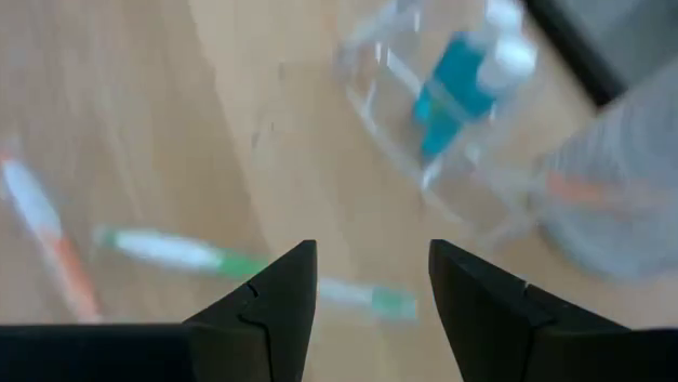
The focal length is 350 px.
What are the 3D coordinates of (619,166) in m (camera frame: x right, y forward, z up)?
(0.151, 0.187, 0.013)

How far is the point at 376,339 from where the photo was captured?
199 millimetres

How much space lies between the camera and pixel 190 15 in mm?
271

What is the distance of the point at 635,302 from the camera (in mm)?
232

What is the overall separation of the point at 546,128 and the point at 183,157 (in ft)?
0.905

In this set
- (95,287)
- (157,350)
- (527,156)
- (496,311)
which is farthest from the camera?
(527,156)

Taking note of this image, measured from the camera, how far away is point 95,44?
24.7 centimetres

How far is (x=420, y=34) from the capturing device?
11.89 inches

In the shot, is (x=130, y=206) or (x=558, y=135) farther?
(x=558, y=135)

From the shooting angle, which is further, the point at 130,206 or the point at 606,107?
the point at 606,107

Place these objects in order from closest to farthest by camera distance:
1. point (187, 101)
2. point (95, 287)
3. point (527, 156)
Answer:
point (95, 287) < point (187, 101) < point (527, 156)

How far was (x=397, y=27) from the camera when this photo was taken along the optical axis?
30.1 cm

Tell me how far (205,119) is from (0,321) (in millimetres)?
153

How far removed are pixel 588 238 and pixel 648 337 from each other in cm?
21.5

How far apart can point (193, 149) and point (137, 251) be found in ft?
0.234

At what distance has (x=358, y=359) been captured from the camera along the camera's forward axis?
0.194 m

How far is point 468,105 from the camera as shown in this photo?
0.653 feet

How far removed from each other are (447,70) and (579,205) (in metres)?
0.116

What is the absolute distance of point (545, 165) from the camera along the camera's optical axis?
25.1 centimetres

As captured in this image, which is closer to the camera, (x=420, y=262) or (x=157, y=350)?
(x=157, y=350)

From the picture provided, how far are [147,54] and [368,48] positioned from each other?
16.7cm

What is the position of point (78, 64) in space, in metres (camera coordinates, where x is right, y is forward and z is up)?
(-0.180, 0.239, 0.087)

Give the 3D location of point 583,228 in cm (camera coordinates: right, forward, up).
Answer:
(15.2, 21.5, -2.4)
